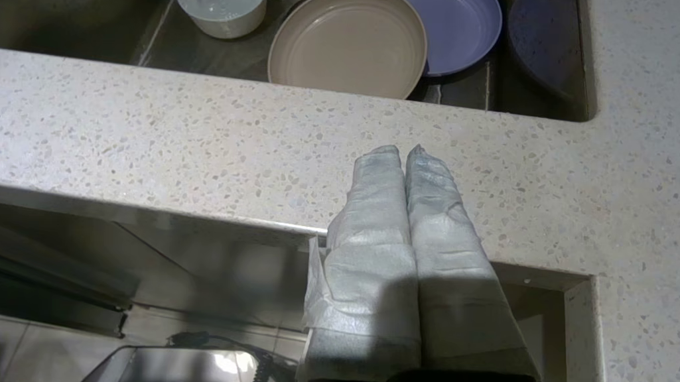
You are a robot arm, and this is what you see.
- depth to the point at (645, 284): 213 millimeters
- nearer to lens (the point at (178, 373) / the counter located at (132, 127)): the counter located at (132, 127)
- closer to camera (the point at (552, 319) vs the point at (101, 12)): the point at (552, 319)
